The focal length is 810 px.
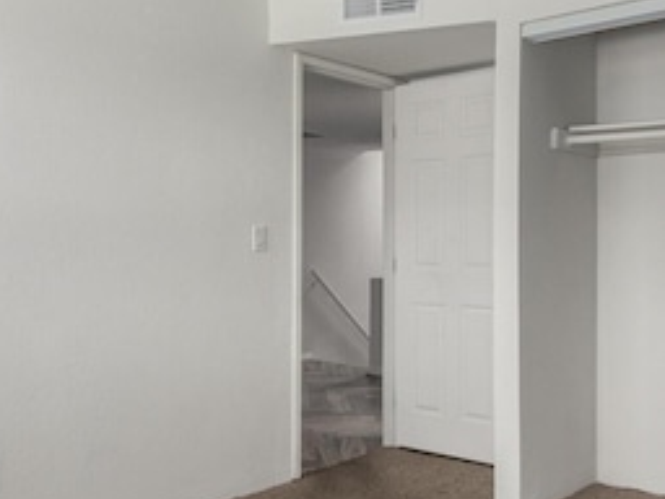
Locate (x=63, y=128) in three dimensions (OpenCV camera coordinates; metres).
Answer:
(-0.99, -0.45, 3.15)

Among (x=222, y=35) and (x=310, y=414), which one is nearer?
(x=222, y=35)

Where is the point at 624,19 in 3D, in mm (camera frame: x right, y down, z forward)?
(1107, -868, 2963)

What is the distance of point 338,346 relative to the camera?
319 inches

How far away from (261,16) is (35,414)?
1998mm

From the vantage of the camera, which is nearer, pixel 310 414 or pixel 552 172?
pixel 552 172

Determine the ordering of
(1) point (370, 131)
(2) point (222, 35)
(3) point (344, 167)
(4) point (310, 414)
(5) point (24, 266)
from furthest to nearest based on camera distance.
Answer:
(3) point (344, 167), (1) point (370, 131), (4) point (310, 414), (2) point (222, 35), (5) point (24, 266)

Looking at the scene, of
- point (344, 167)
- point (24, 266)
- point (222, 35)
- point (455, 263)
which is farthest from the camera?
point (344, 167)

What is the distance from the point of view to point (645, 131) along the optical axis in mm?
3137

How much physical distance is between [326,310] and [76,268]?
16.8 ft

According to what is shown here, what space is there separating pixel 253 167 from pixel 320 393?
284 cm

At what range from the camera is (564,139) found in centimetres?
341

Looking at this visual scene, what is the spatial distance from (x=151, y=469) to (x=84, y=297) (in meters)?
0.78

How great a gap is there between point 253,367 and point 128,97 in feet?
4.37

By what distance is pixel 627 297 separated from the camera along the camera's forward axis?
142 inches

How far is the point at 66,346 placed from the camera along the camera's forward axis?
3.16m

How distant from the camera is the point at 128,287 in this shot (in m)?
3.35

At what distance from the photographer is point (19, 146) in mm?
3027

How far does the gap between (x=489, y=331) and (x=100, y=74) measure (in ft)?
7.47

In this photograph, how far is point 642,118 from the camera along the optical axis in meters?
3.54

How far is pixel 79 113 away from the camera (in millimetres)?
3190

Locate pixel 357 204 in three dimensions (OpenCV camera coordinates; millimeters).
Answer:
(299, -504, 8942)

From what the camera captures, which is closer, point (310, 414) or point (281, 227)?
point (281, 227)
